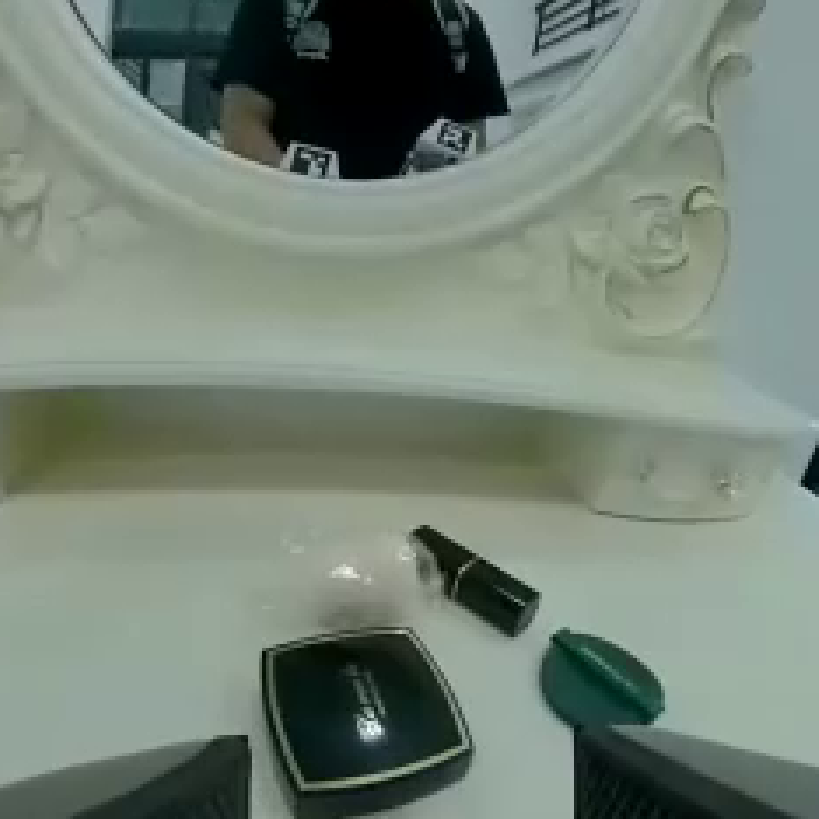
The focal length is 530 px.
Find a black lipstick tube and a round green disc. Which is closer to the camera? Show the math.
Black lipstick tube: pixel (481, 582), depth ≈ 25.0 cm
Round green disc: pixel (607, 680), depth ≈ 21.0 cm
Comparison: 21.0 < 25.0
Closer: round green disc
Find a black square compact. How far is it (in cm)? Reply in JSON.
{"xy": [358, 722], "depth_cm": 16.9}
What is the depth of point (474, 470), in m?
0.391
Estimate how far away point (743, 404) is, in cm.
35.7
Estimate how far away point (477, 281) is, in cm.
37.4
